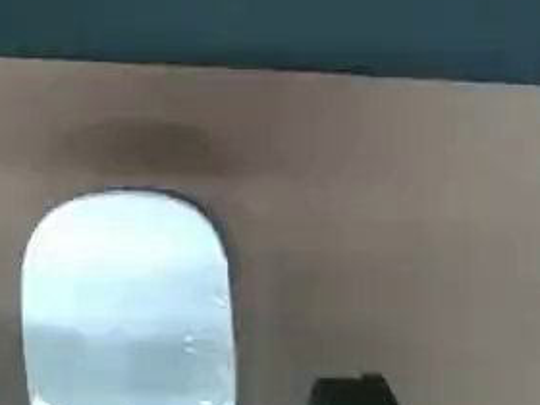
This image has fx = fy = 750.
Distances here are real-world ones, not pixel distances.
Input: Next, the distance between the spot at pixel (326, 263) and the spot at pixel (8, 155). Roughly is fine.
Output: 9 centimetres.
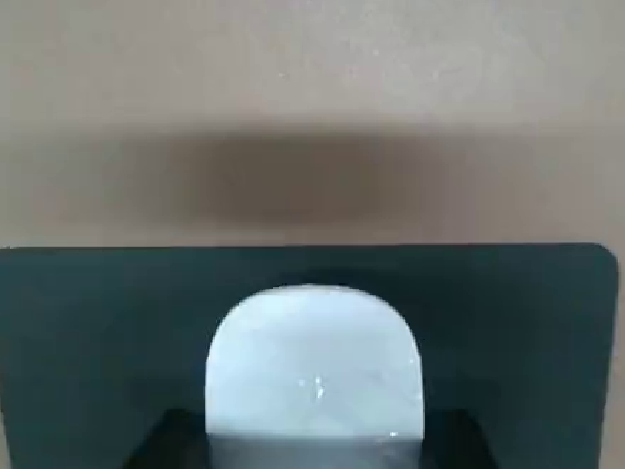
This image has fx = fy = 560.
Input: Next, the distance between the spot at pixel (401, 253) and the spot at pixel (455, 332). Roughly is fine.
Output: 3 centimetres.
